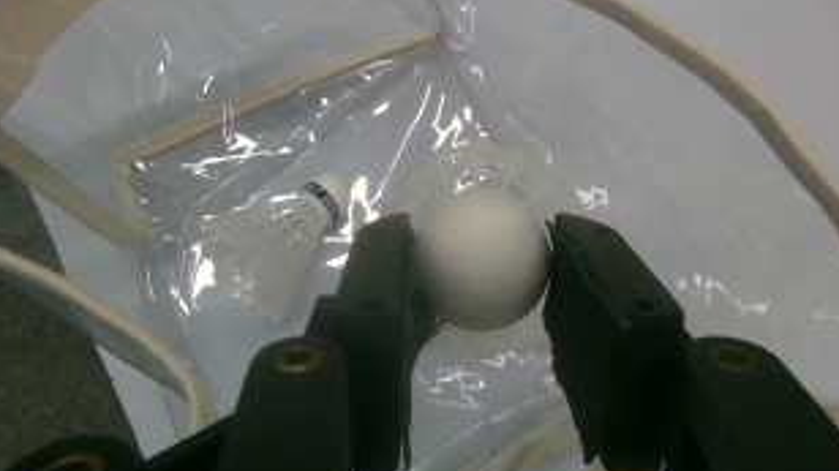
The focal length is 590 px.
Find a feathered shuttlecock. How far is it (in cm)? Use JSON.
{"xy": [257, 238], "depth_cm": 28.5}
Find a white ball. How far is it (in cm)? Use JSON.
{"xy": [483, 249], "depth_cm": 9.5}
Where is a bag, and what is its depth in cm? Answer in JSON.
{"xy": [181, 55], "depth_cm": 33.9}
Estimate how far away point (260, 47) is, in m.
0.347
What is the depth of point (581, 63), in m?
0.383
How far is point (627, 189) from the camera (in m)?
0.374
